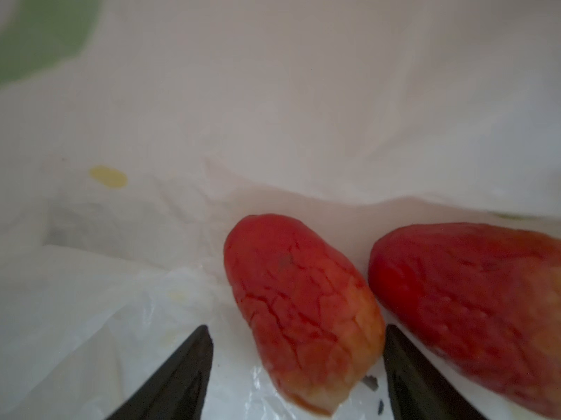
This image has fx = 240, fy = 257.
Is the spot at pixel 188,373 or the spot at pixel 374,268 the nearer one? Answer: The spot at pixel 188,373.
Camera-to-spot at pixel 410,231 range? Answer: 9.6 centimeters.
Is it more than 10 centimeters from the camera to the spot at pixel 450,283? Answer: No.
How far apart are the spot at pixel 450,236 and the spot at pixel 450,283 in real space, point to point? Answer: 1.8 centimeters.
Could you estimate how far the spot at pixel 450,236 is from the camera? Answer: 8.4 centimeters.
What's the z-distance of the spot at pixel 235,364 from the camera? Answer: 12.6 centimeters.
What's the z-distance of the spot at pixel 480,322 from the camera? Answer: 6.9 centimeters.
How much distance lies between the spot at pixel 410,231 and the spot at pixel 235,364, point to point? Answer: 10.7 centimeters.
